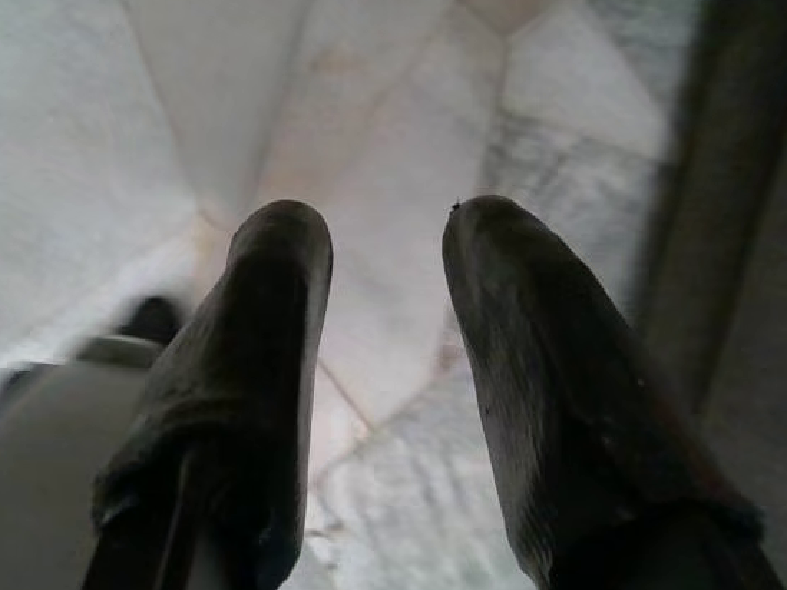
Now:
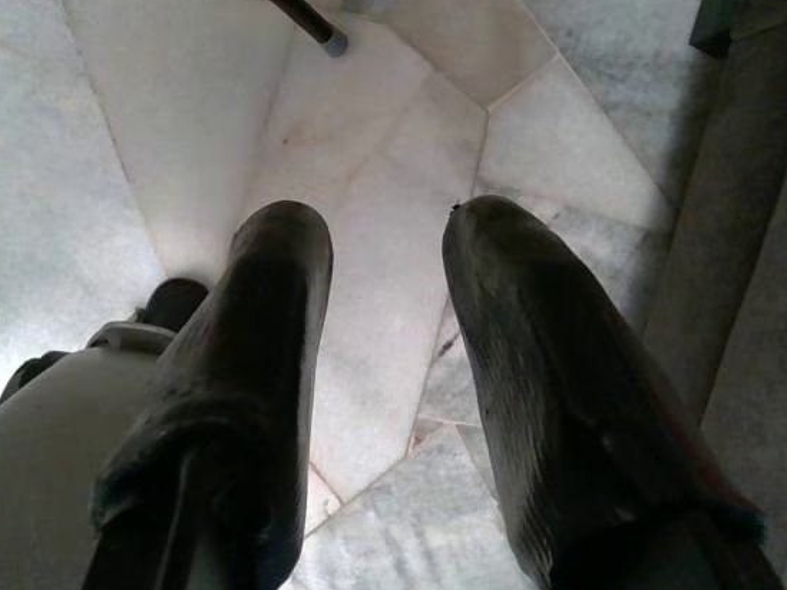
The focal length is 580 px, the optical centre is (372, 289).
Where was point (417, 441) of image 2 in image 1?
[445, 368]
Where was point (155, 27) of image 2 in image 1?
out of view
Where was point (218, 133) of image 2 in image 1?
[248, 56]
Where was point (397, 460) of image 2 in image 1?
[426, 387]
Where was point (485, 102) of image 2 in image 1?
[505, 33]
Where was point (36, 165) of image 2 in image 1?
[68, 82]
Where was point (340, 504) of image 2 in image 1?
[369, 431]
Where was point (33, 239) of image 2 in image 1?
[64, 157]
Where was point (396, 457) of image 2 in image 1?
[424, 384]
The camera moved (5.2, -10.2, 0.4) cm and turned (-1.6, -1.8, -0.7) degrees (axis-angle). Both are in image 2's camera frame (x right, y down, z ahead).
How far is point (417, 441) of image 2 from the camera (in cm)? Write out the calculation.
Match in image 1: (445, 368)
Lens distortion: small
Corrected for the turn = (445, 368) rotated by (1.6, 1.8, 0.7) degrees = (462, 353)
Parallax in y = 353 − 441 = -88 px
Pixels from centre = 353 − 289 = 64 px
Depth = (focal length × move down − pixels from centre × move ahead) / parallax = (580 × (-10.2) − 64 × 0.4) / (-88) = (-5916 − 25.6) / (-88) = -5941.6 / (-88) = 67.5 cm
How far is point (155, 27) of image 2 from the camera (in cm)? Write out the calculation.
Match in image 1: out of view, so can't triangulate
Depth ≈ 57.9 cm
